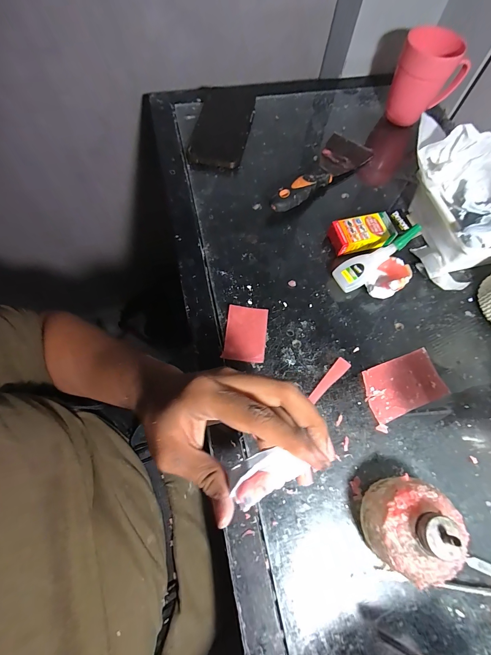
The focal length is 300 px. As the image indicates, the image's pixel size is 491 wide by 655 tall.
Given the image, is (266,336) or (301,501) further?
(266,336)

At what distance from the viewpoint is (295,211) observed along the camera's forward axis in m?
0.43

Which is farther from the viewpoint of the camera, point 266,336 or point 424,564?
point 266,336

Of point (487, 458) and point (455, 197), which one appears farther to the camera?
point (455, 197)

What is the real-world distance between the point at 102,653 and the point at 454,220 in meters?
0.53

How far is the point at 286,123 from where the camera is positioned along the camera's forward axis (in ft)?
1.62

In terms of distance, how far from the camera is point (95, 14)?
44.7 centimetres

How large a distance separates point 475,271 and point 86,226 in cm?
80.3

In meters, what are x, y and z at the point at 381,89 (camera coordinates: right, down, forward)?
(0.235, -0.412, 0.534)

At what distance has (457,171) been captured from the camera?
350 millimetres

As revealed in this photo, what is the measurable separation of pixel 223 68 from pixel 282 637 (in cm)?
80.3

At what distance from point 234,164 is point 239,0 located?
275mm

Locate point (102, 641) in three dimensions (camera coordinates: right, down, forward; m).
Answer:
(-0.110, 0.242, 0.226)

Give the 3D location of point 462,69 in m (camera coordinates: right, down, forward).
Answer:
(0.322, -0.382, 0.458)

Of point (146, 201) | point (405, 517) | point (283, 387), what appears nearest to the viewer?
point (283, 387)

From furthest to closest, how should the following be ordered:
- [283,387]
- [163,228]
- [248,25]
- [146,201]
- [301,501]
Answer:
[163,228] → [146,201] → [248,25] → [301,501] → [283,387]

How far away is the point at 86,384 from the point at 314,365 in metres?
0.26

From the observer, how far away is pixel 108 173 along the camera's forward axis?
0.66m

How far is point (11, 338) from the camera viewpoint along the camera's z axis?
0.31 meters

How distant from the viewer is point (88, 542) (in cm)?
24.6

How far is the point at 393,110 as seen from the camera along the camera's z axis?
18.98 inches

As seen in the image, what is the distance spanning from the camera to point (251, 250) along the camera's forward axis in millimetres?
396

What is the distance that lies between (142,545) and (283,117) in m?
0.60
